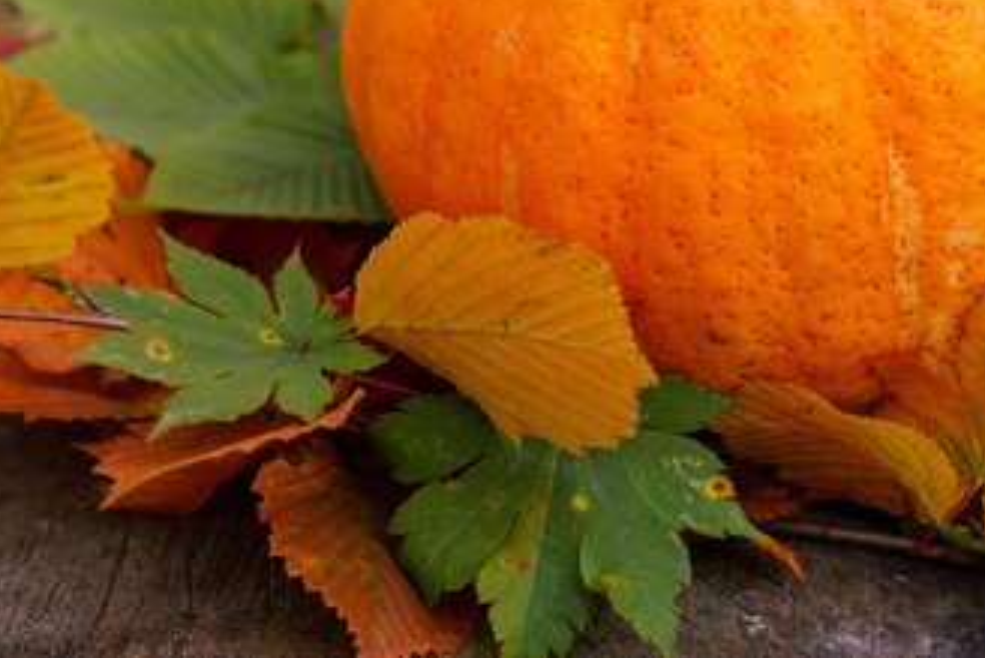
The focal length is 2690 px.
<question>How far apart, point to point, are the autumn leaf at pixel (229, 341) and the orange pumpkin at pixel (776, 22)?
a. 142 mm
b. 85 mm
c. 397 mm
d. 238 mm</question>
<answer>a.</answer>
<question>What's the z-distance of the yellow leaf at pixel (509, 325) from the camera?
a. 355 mm
b. 573 mm
c. 926 mm</question>
<answer>b.</answer>
<question>Depth of the orange pumpkin at pixel (776, 22) from the viewer?
a. 1170 mm
b. 606 mm
c. 314 mm
d. 162 mm</question>
<answer>b.</answer>
<question>distance camera the autumn leaf at pixel (229, 341)
a. 312 mm
b. 583 mm</question>
<answer>b.</answer>
